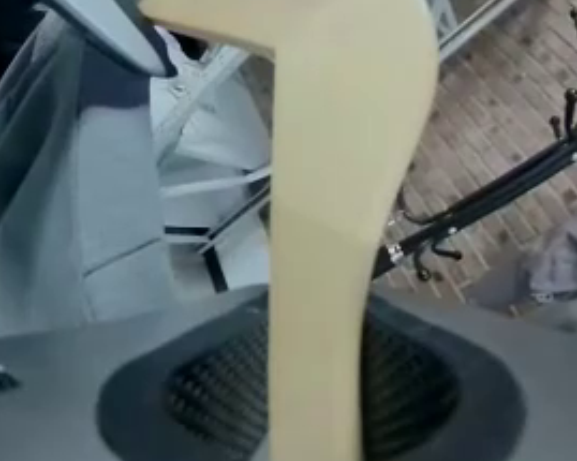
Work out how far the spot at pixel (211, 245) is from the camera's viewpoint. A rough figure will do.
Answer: 1.53 m
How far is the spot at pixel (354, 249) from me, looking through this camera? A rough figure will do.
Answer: 0.09 m
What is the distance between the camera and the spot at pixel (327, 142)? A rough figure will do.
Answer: 0.09 m
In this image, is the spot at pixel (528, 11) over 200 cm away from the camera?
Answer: no
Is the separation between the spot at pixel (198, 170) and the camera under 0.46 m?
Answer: no
